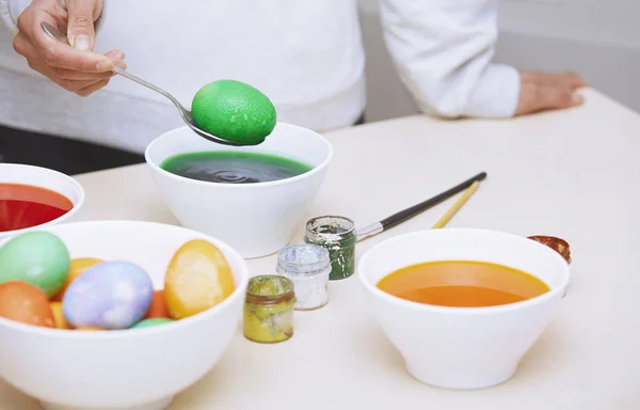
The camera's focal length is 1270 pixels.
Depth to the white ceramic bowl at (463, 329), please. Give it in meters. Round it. 0.73m, roughly.
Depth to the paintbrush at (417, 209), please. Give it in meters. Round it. 0.97m, roughly.
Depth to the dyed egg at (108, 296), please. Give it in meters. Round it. 0.72m, roughly.
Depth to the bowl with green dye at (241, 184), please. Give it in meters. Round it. 0.88m, roughly.
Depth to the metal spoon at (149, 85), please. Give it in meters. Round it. 0.92m, roughly.
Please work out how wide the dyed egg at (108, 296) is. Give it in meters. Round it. 0.04m or so.
